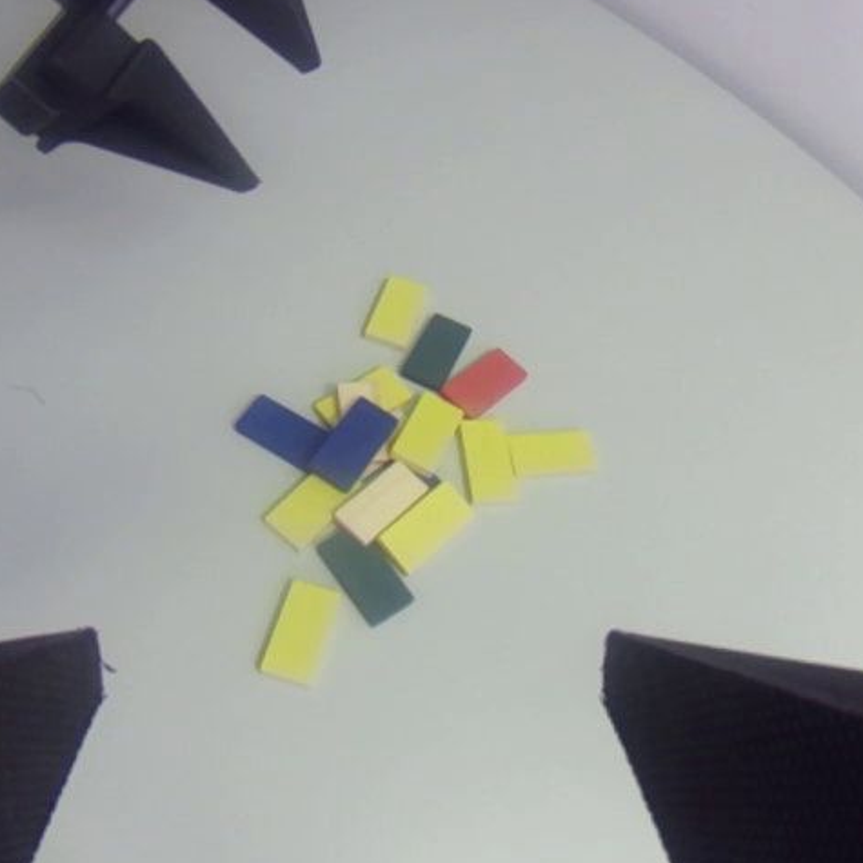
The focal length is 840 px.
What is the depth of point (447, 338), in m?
0.411
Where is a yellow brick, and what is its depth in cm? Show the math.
Pixel: (309, 604)
Edges: (284, 678), (315, 585)
Span in pixels = √((315 − 284)² + (678 − 585)²) = 98 px
Physical span ≈ 4.0 cm
Depth = focal length × physical span ÷ span in pixels = 840 × 4.0 ÷ 98 = 34.3 cm
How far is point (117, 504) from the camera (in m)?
0.352
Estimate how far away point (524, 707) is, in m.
0.323
